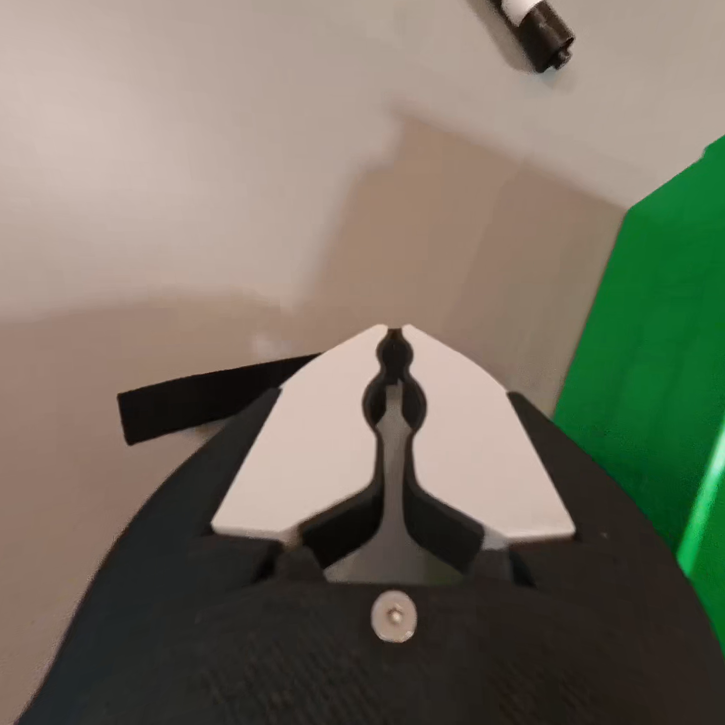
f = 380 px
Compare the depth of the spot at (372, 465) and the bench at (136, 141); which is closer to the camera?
The spot at (372, 465).
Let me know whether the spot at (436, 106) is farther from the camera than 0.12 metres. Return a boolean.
True
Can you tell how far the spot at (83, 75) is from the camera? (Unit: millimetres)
About 185 millimetres.
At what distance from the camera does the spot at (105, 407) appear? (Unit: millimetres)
About 188 millimetres.
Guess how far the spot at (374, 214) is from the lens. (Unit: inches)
About 7 inches.
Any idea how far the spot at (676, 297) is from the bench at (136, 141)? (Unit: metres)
About 0.24 metres.
